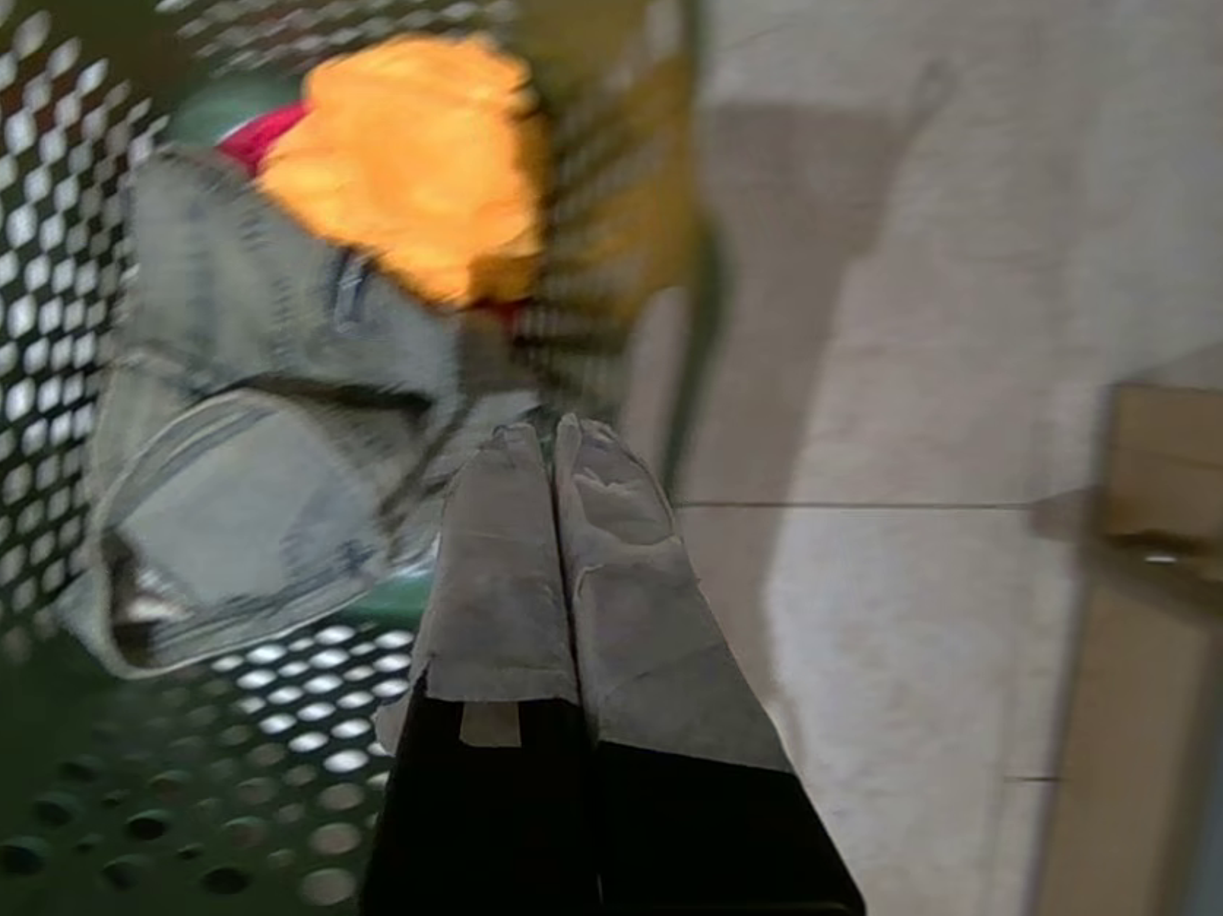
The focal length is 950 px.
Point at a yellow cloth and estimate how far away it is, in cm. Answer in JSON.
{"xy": [404, 173], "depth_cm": 44.3}
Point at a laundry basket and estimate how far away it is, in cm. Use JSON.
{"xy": [73, 808], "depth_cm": 38.5}
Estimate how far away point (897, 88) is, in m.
0.581
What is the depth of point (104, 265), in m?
0.473
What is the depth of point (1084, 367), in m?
0.618
